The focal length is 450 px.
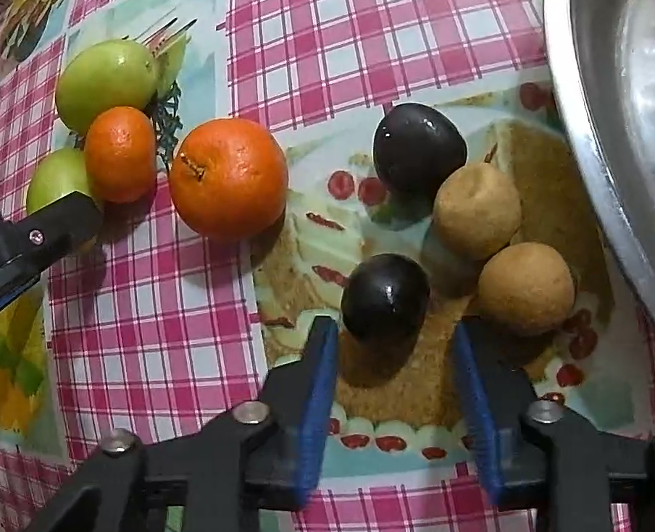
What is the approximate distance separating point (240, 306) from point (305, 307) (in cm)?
2.5

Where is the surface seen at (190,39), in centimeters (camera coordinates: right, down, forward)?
(-6.6, -10.1, 17.8)

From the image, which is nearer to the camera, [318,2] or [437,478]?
[437,478]

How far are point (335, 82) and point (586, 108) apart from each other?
89mm

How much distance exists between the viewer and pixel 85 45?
20.9cm

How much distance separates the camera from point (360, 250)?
0.142m

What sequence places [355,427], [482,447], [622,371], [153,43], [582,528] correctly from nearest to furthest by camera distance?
[582,528]
[482,447]
[622,371]
[355,427]
[153,43]

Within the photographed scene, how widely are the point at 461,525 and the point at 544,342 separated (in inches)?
2.58

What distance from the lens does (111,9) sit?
0.673 ft

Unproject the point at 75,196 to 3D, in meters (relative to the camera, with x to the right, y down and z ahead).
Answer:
(-0.098, -0.023, 0.150)

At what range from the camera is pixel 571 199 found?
0.391 feet

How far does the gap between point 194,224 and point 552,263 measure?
0.104 m

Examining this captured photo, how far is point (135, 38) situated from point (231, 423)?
20.2 cm

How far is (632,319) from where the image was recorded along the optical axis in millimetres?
110

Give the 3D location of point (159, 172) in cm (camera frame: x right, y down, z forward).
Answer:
(-7.1, -3.7, 17.5)

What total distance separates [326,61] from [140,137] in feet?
0.247

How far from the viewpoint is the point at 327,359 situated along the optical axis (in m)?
0.106

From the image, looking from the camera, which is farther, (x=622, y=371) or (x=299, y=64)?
(x=299, y=64)

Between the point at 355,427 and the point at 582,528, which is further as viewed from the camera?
the point at 355,427

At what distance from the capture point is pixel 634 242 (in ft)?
0.275

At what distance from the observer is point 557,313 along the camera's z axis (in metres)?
0.103

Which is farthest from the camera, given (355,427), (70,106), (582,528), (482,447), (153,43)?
(153,43)

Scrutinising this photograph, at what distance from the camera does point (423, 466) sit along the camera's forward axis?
128 millimetres
